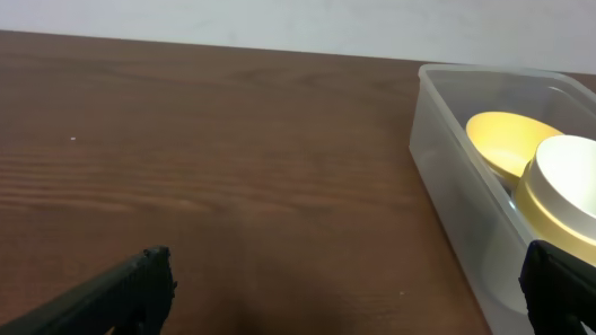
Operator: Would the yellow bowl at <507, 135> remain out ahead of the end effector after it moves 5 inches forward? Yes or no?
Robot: yes
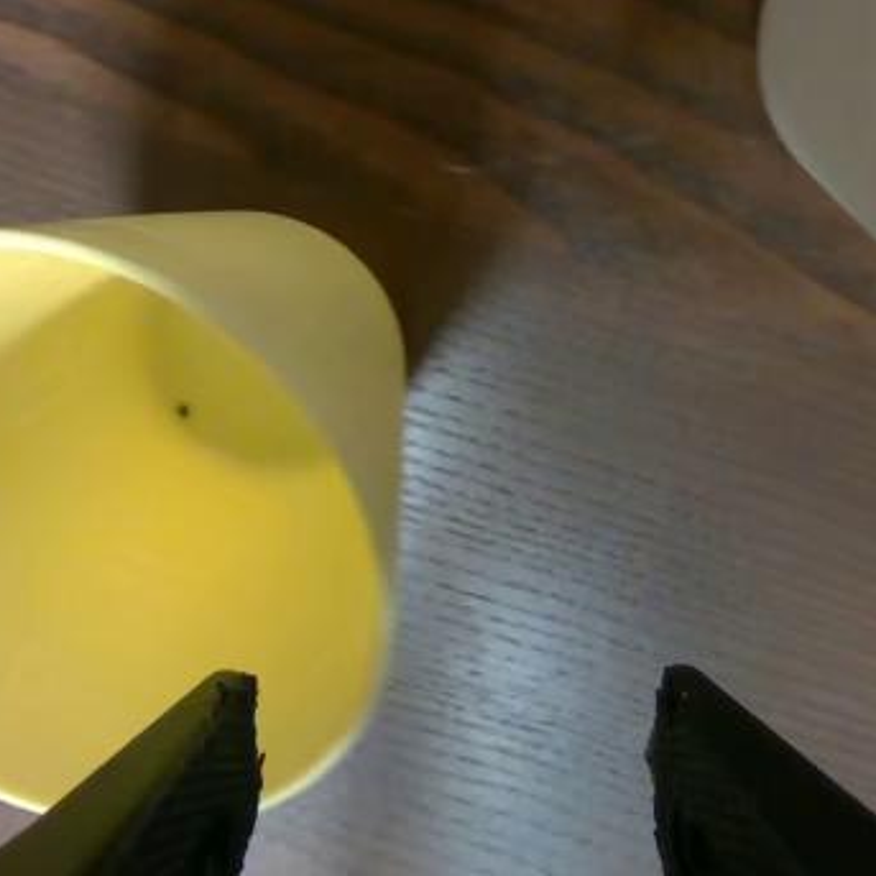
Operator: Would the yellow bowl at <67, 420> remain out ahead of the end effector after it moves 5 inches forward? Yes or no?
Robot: no
